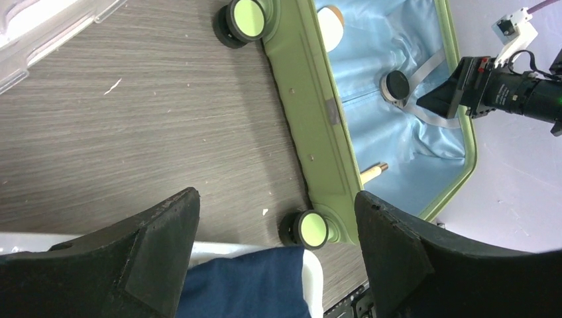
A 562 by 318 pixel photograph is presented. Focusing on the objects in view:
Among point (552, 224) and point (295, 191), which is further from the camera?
point (552, 224)

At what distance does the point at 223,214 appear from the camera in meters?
0.367

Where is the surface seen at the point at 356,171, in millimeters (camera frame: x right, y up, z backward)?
(91, -13, -347)

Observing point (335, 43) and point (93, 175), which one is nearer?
point (93, 175)

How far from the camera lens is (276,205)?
42.1 cm

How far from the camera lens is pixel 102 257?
68mm

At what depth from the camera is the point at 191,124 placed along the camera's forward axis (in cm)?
35.1

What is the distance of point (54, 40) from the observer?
0.245 m

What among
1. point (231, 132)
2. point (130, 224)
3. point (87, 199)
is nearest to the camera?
point (130, 224)

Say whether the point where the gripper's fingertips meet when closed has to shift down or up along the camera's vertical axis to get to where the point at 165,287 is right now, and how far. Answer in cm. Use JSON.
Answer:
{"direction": "down", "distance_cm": 2.9}

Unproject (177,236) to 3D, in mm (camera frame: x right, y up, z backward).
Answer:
(-42, -31, -116)

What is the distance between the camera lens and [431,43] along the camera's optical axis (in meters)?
0.602

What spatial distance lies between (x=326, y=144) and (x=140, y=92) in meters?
0.231

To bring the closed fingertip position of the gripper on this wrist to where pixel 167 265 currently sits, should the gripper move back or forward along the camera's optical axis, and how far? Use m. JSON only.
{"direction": "back", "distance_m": 0.043}

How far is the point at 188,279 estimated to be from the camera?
0.698 feet

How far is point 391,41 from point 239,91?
402mm

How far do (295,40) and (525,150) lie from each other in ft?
1.857

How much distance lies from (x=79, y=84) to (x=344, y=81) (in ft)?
1.299

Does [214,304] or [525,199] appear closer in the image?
[214,304]

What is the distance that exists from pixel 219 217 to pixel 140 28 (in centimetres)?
24.0

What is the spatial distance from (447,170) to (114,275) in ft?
2.209

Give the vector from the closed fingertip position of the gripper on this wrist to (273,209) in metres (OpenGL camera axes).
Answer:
(-0.008, -0.053, -0.267)

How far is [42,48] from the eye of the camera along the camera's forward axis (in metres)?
0.243

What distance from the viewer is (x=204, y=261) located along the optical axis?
0.234 metres

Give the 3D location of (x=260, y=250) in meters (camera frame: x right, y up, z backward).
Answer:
(-0.018, -0.083, -0.264)

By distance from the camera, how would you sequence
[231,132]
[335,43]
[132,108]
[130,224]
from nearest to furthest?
[130,224] → [132,108] → [231,132] → [335,43]

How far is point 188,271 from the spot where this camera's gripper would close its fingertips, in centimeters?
11.6
